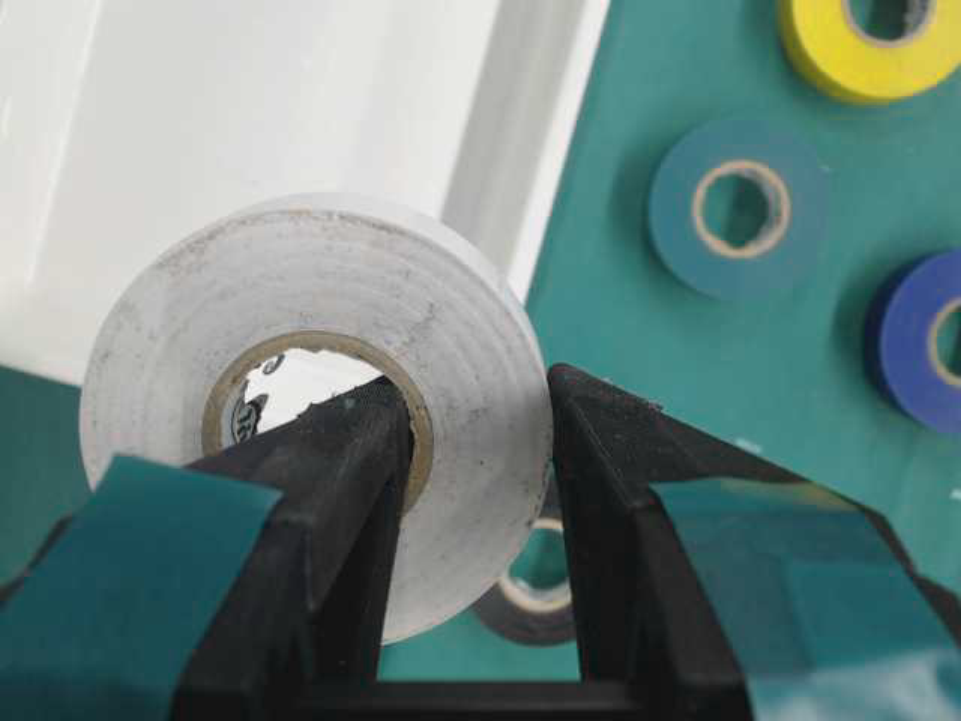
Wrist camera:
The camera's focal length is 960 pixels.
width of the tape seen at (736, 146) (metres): 0.070
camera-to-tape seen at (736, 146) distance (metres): 0.374
